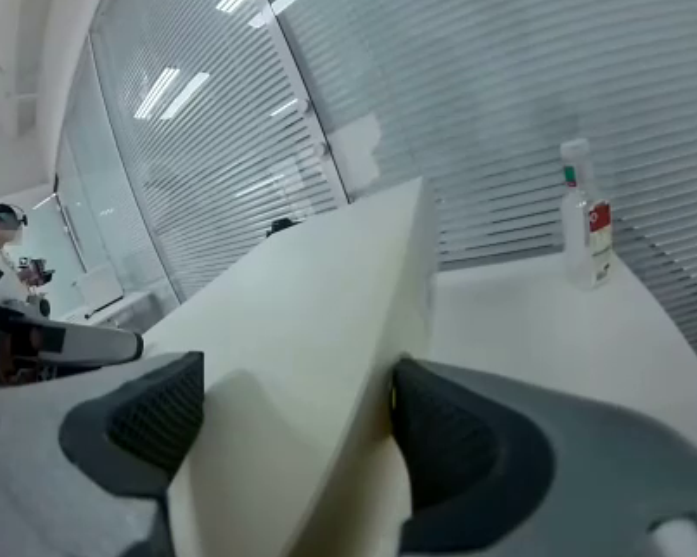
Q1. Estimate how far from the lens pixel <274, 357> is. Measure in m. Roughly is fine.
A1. Roughly 0.10 metres from the viewpoint.

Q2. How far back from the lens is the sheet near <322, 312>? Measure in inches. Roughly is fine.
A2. Maybe 4 inches.

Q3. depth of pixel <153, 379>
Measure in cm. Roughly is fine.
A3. It's 6 centimetres away.

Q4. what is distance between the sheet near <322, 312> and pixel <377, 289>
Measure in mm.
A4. Just about 25 millimetres.

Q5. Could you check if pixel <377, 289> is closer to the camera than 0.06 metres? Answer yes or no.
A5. No

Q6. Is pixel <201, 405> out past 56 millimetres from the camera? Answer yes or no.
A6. Yes

